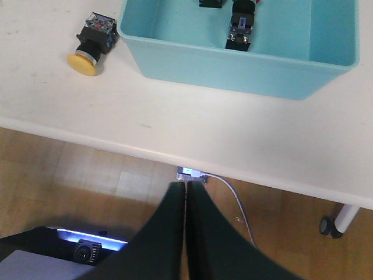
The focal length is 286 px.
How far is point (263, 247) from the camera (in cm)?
114.6
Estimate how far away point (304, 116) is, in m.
0.371
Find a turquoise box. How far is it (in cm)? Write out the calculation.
Position in the image: (233, 61)
Edges: (130, 50), (358, 50)
Size in pixels = 358 - 130 = 228 px
Real size: about 22.9 cm
Depth = focal length * real size / size in pixels = 286 * 22.9 / 228 = 28.7 cm
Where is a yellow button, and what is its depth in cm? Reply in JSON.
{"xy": [90, 47], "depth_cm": 36.9}
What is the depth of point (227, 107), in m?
0.376
